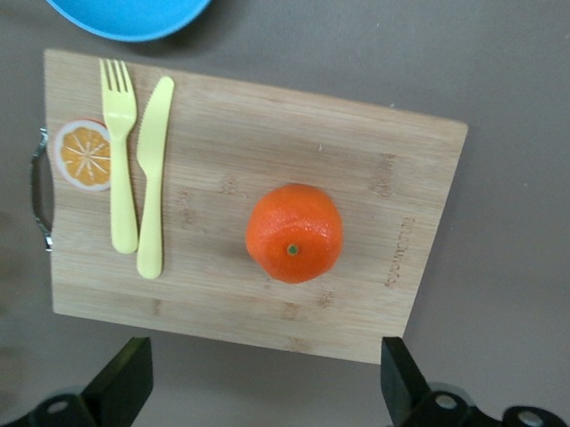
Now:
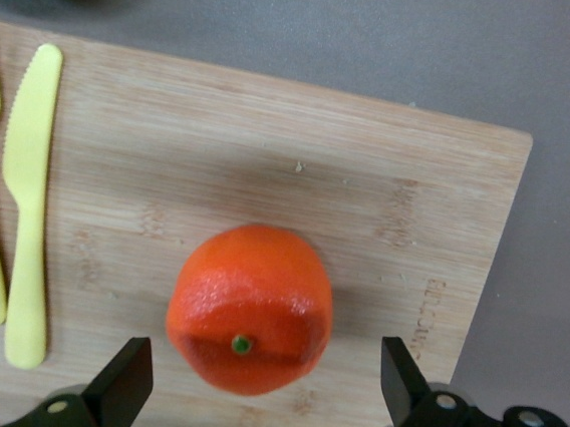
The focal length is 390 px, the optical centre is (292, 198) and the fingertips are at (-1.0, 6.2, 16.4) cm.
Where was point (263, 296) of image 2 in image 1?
[304, 223]
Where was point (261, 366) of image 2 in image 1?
[303, 262]
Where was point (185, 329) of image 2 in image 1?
[260, 242]
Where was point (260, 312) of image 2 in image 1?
[302, 232]
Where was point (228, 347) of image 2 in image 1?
[285, 251]
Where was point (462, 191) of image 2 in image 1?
[423, 161]
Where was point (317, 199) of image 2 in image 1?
[332, 168]
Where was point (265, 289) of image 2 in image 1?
[305, 219]
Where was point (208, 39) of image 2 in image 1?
[261, 68]
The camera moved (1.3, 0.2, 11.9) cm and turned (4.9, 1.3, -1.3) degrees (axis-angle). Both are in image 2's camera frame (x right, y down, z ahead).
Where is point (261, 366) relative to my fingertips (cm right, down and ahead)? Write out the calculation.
Same point in image 1: (303, 262)
Lens distortion: small
Without the rotation = (303, 262) rotated by (-4.9, -1.3, 1.3) degrees = (292, 297)
Disparity in y = 297 - 366 = -69 px
Pixels from centre = 297 - 198 = 99 px
Depth = (focal length · move down - pixels from centre · move ahead) / disparity = (390 · 0.2 - 99 · 11.9) / (-69) = (78 - 1178.1) / (-69) = -1100.1 / (-69) = 15.9 cm
Right of the camera = (x - centre x) · depth / focal length = (261 - 292) · 15.9 / 390 = -1.3 cm
Down from the camera = (y - centre y) · depth / focal length = (366 - 198) · 15.9 / 390 = 6.8 cm
Offset = (right, down, depth) - fingertips = (-1.3, 6.8, 15.9) - (-1.0, 6.2, 16.4) = (-0.3, 0.6, -0.5) cm
Between the fingers? yes
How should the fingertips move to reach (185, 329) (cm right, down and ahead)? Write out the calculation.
Same point in image 1: (260, 242)
Lens distortion: small
Without the rotation = (260, 242) rotated by (-4.9, -1.3, 1.3) degrees = (249, 275)
Disparity in x = 249 - 185 = 64 px
Pixels from centre = 249 - 292 = -43 px
Depth = (focal length · move right - pixels from centre · move ahead) / disparity = (390 · 1.3 - (-43) · 11.9) / 64 = (507 - (-511.7)) / 64 = 1018.7 / 64 = 15.9 cm
Right of the camera = (x - centre x) · depth / focal length = (185 - 292) · 15.9 / 390 = -4.4 cm
Down from the camera = (y - centre y) · depth / focal length = (329 - 198) · 15.9 / 390 = 5.3 cm
Offset = (right, down, depth) - fingertips = (-4.4, 5.3, 15.9) - (-1.0, 6.2, 16.4) = (-3.4, -0.9, -0.5) cm
Between the fingers? maybe
